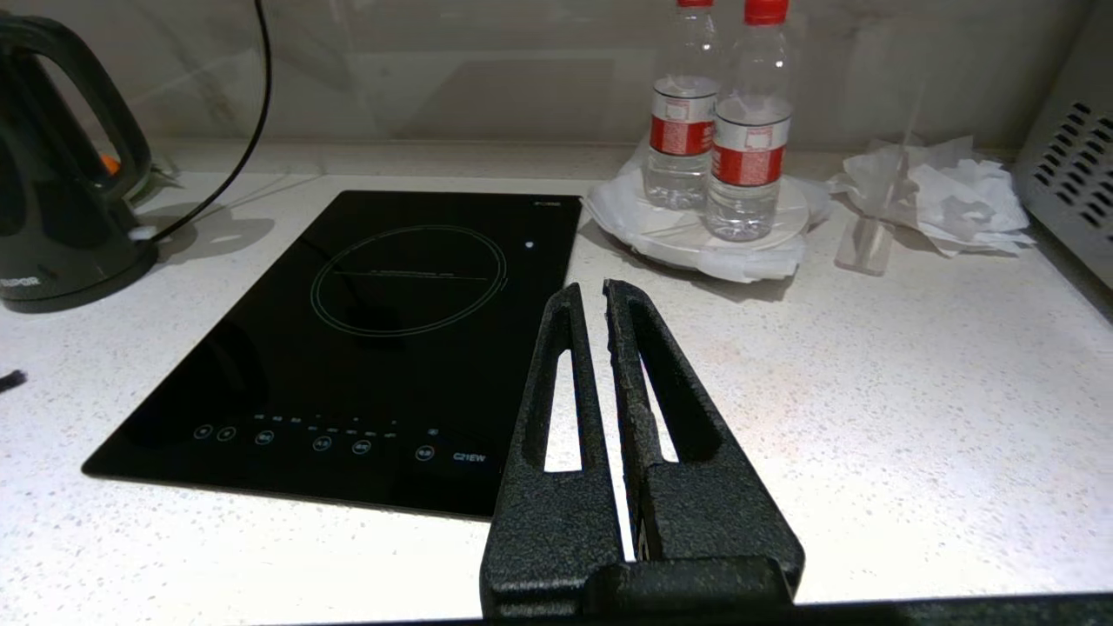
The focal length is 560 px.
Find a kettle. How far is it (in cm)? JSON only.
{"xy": [43, 173], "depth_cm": 49.3}
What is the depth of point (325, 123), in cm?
73.4
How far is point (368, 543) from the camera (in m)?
0.345
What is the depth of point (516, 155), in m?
0.710
